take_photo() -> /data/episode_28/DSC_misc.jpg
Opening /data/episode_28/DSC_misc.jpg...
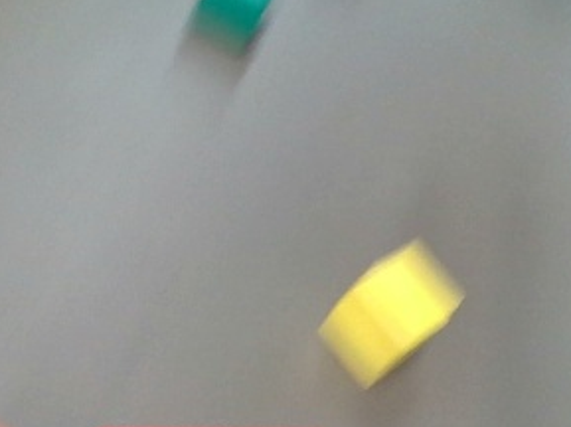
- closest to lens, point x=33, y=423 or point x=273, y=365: point x=33, y=423
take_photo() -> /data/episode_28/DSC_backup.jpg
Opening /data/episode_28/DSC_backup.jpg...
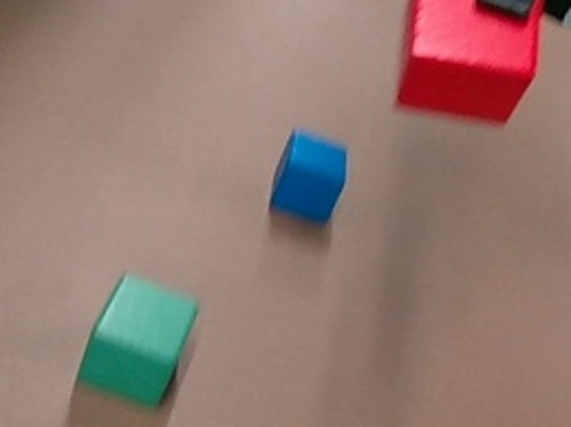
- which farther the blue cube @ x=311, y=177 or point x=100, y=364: the blue cube @ x=311, y=177
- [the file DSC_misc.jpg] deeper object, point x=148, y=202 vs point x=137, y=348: point x=148, y=202
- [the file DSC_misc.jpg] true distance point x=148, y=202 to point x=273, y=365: 13.0 cm
